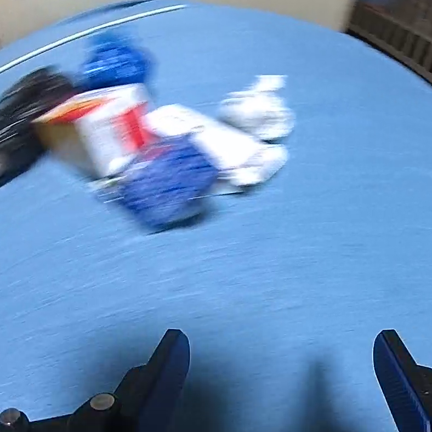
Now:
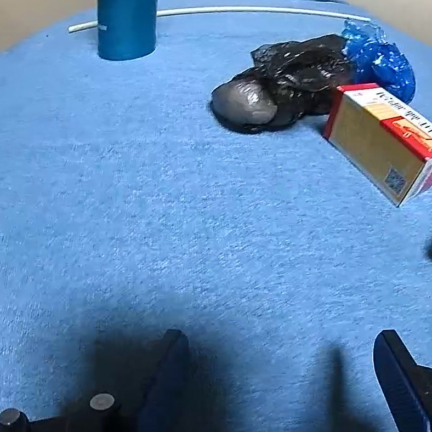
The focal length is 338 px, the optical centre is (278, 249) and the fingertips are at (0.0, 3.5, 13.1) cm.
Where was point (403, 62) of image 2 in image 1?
[120, 57]
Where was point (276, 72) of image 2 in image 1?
out of view
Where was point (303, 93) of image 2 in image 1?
[16, 137]
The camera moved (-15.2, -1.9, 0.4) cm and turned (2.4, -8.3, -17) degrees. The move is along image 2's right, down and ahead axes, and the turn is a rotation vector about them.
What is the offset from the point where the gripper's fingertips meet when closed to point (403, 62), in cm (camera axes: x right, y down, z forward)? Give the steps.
Match in image 1: (120, 57)
Lens distortion: too large to triangulate
Estimated depth ~ 24.4 cm
Right of the camera ~ 10.7 cm
Down from the camera ~ -16.1 cm
Offset = (right, down, depth) - fingertips = (10.7, -16.1, 24.4) - (0.0, 3.5, 13.1) = (10.7, -19.6, 11.3) cm
Would closing now pinch that exact spot? no
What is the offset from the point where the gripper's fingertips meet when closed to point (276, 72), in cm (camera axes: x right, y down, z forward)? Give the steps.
Match in image 1: out of view, so can't triangulate
Estimated depth ~ 19.7 cm
Right of the camera ~ -0.1 cm
Down from the camera ~ -11.5 cm
Offset = (right, down, depth) - fingertips = (-0.1, -11.5, 19.7) - (0.0, 3.5, 13.1) = (-0.1, -15.0, 6.6) cm
Would closing now pinch that exact spot? no
